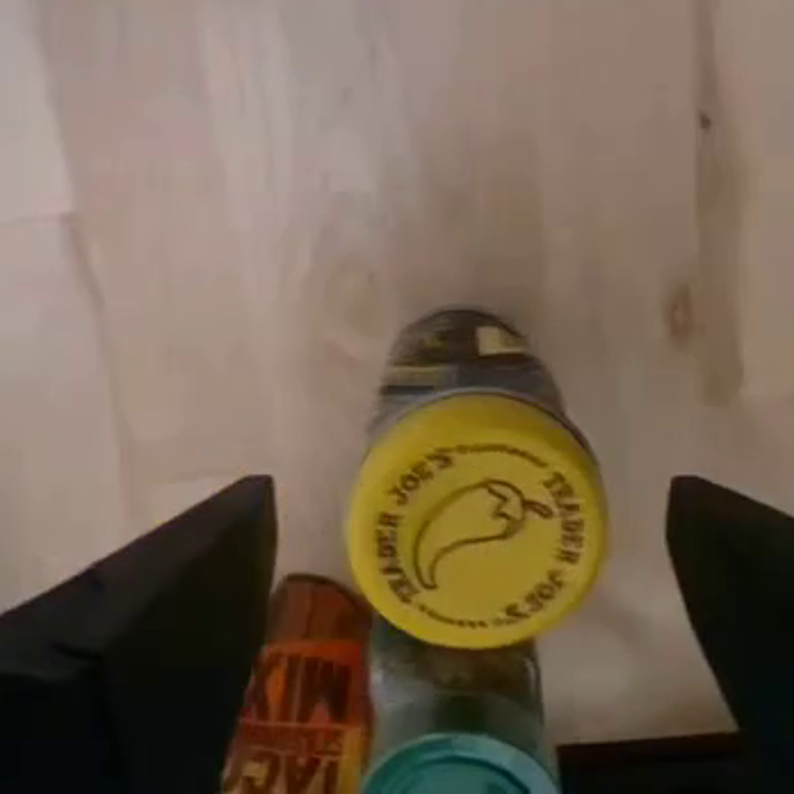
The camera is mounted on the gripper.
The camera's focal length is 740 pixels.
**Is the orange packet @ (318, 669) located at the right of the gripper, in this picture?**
no

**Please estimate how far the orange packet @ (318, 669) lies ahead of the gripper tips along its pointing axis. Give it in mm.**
79 millimeters

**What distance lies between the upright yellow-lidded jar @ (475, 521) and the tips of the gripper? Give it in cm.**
2 centimeters

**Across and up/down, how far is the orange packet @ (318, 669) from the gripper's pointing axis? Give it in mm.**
35 millimeters to the left; 95 millimeters down

